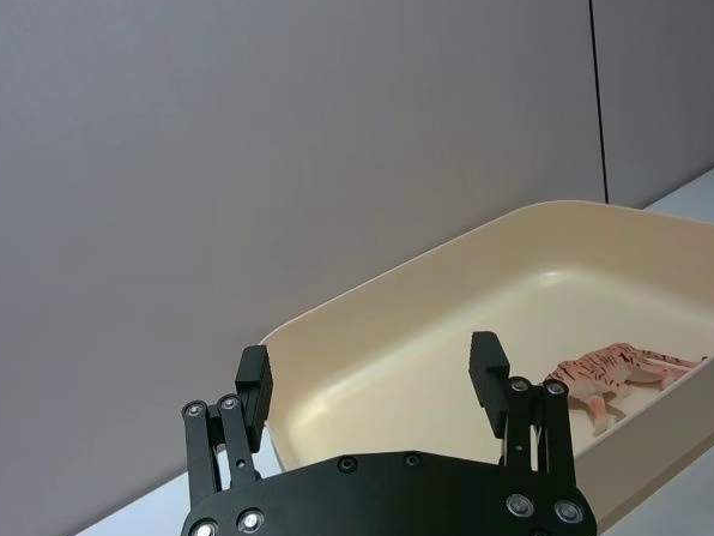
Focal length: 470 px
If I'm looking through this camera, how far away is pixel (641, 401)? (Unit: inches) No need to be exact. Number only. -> 13
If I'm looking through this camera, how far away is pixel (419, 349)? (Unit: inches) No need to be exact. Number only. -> 17
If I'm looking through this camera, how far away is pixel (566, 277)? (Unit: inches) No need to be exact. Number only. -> 19
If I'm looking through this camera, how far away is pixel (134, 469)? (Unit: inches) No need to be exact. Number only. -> 15
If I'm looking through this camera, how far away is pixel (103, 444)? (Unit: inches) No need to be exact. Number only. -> 14
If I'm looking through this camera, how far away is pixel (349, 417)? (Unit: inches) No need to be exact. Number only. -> 15
